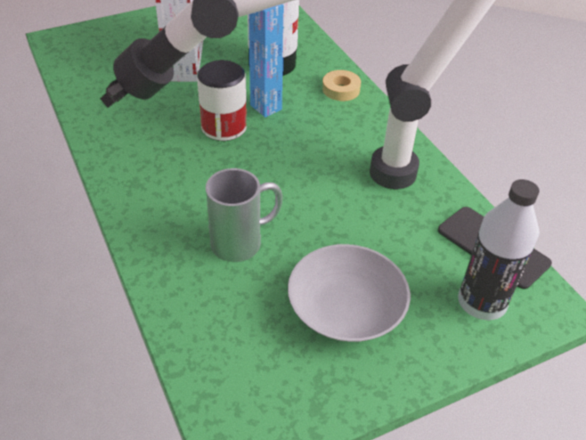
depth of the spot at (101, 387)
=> 182.5 cm.
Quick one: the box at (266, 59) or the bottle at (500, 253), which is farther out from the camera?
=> The box.
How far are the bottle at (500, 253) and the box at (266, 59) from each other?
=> 49.1 cm.
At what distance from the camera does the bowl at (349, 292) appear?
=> 88.4 cm.
